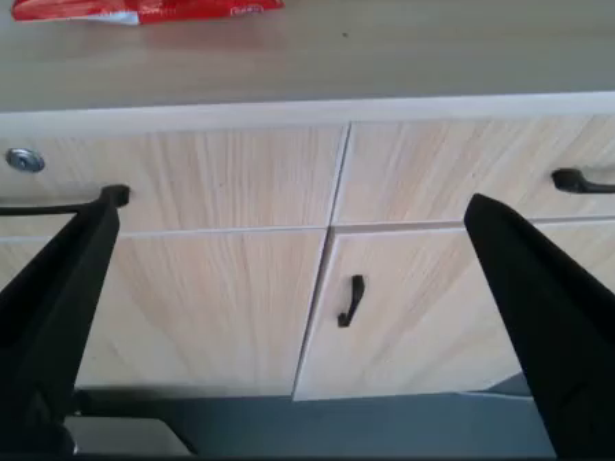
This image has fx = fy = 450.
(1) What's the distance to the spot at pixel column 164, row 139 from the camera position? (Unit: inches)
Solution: ~11.2 in
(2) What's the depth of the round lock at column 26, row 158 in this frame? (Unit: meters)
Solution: ~0.279 m
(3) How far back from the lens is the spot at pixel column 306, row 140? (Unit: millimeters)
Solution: ~305 mm
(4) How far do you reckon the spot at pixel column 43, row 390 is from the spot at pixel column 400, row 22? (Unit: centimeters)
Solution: ~30.9 cm
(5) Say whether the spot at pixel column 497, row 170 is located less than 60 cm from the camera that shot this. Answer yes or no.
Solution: Yes
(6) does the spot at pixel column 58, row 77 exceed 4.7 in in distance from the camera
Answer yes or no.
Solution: Yes
